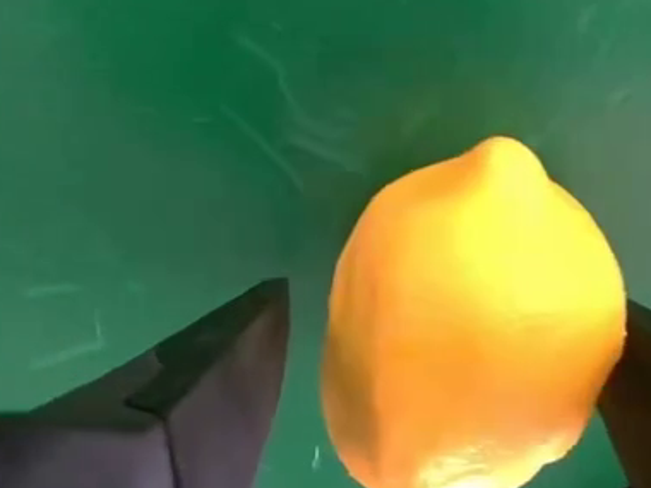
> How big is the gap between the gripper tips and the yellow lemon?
3.2cm
